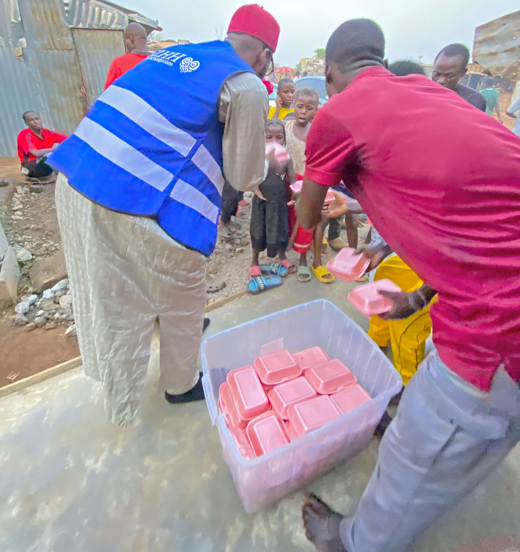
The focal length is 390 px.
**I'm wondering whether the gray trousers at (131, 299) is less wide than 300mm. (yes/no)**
No.

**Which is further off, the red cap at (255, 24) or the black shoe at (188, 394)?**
The black shoe.

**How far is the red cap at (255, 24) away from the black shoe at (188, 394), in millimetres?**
About 1399mm.

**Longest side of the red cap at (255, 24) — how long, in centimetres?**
About 16.9cm.

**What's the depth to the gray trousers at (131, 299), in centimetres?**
About 131.1cm.

